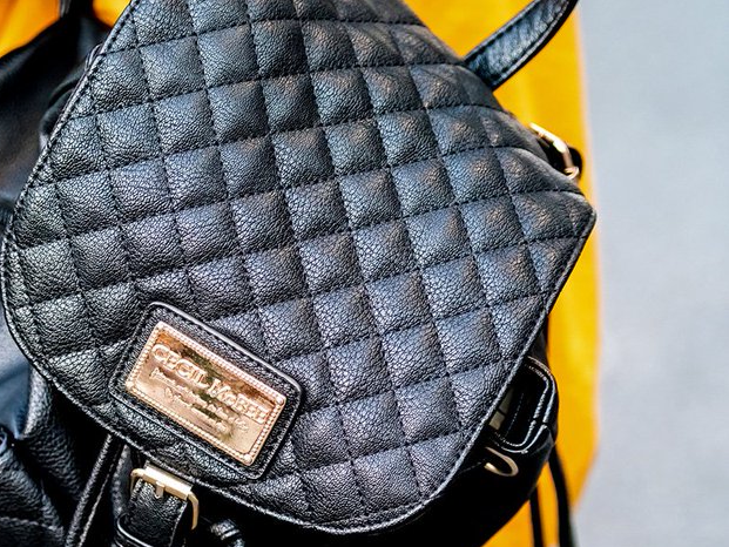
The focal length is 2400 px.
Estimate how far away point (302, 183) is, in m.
0.850
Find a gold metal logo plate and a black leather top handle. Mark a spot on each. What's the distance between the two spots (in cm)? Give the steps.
Gold metal logo plate: pixel (203, 392), depth ≈ 84.3 cm
Black leather top handle: pixel (544, 4), depth ≈ 86.8 cm
Gap in the image plane ≈ 18.7 cm
Depth gap = 86.8 - 84.3 = 2.5 cm
Straight-line distance = √(gap in the image plane² + depth gap²) = √(18.7² + 2.5²) = 18.9 cm
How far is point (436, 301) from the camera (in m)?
0.848
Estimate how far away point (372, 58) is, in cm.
86.0
